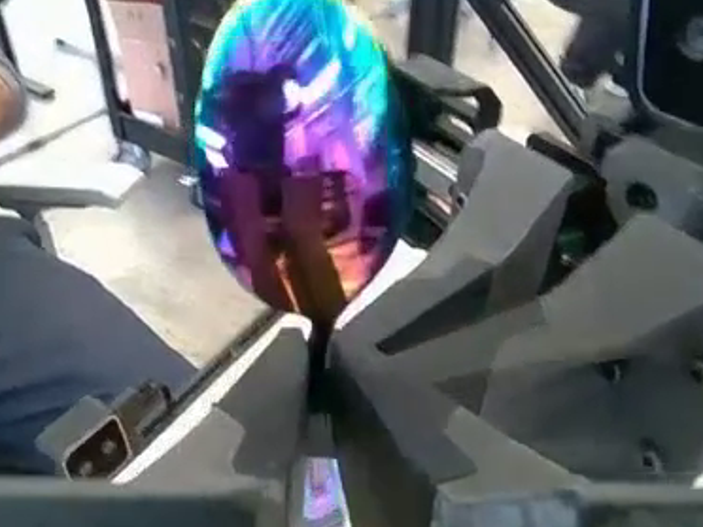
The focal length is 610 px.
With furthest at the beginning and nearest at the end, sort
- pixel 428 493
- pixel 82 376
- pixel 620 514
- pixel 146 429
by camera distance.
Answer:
pixel 82 376
pixel 146 429
pixel 428 493
pixel 620 514

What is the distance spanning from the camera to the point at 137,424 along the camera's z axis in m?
0.375

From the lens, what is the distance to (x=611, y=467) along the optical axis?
133 mm

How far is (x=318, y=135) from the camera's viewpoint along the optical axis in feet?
0.294

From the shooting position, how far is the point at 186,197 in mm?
1976

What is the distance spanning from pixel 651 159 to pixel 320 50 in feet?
0.260

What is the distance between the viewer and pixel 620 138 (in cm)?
14.6

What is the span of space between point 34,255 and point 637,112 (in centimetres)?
71.8

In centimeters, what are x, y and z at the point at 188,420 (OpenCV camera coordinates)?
(-10.1, 9.6, 36.7)

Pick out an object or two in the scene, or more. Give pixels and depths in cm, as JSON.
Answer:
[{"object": "iridescent spoon", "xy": [295, 140], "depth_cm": 8.9}]

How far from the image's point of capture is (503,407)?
0.397 feet

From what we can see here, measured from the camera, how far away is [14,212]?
853 mm

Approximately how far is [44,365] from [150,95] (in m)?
1.653

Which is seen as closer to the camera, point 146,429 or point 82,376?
point 146,429

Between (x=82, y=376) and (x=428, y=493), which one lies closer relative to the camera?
(x=428, y=493)

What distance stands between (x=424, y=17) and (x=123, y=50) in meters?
1.741

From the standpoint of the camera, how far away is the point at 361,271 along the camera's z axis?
0.100 meters

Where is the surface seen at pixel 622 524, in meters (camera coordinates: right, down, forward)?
(0.015, 0.015, 0.038)
